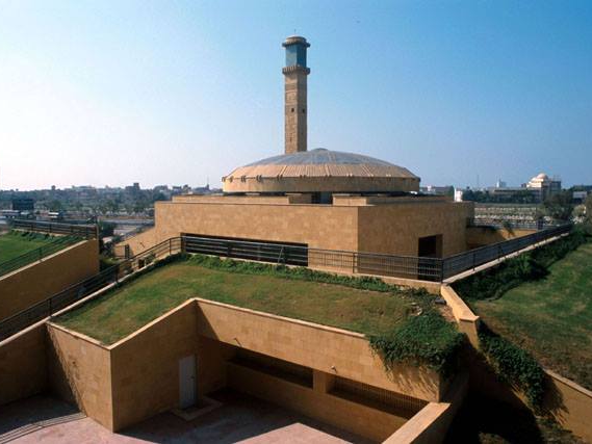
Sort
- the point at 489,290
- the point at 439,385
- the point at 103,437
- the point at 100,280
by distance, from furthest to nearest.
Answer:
the point at 100,280 → the point at 489,290 → the point at 103,437 → the point at 439,385

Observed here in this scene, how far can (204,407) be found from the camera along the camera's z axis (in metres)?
13.9

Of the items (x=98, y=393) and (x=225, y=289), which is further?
(x=225, y=289)

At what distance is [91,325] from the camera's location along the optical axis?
1404cm

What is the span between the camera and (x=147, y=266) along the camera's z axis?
18227 mm

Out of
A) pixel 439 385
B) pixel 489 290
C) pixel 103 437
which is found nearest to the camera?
pixel 439 385

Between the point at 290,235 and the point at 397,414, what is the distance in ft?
27.3

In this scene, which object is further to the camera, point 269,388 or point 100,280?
point 100,280

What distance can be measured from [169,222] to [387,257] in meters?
12.1

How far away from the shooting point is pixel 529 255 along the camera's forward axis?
724 inches

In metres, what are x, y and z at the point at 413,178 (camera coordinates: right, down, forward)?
(6.02, -2.24, 24.41)

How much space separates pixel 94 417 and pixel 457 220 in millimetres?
18137

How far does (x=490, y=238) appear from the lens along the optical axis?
25.2 m

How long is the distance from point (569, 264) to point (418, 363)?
539 inches

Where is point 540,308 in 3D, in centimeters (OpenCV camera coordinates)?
(680, 240, 1334)

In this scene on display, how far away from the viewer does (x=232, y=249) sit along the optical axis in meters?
19.1

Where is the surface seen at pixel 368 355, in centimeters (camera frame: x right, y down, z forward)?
(166, 304, 1087)

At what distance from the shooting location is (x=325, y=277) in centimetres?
1498

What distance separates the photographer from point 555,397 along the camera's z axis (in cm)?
964

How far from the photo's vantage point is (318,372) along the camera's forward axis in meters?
13.0

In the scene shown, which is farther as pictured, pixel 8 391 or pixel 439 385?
pixel 8 391

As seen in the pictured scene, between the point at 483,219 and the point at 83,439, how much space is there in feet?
85.7

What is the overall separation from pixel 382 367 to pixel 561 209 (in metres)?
71.6
